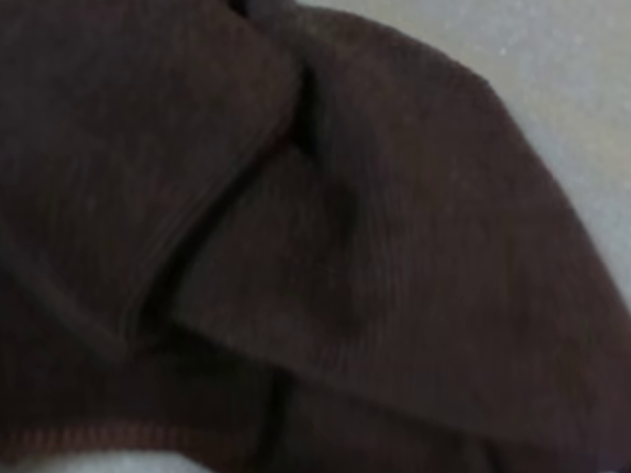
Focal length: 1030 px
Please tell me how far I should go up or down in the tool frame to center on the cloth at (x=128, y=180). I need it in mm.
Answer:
up 4 mm
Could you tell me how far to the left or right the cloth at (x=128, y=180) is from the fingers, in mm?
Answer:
left 17 mm
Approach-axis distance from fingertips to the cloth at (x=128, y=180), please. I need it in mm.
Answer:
48 mm
